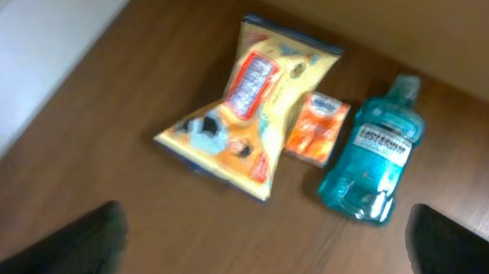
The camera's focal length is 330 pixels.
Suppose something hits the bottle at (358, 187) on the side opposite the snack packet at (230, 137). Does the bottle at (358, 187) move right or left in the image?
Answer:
left
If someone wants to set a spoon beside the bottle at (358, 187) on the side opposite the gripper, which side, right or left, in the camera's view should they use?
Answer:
right
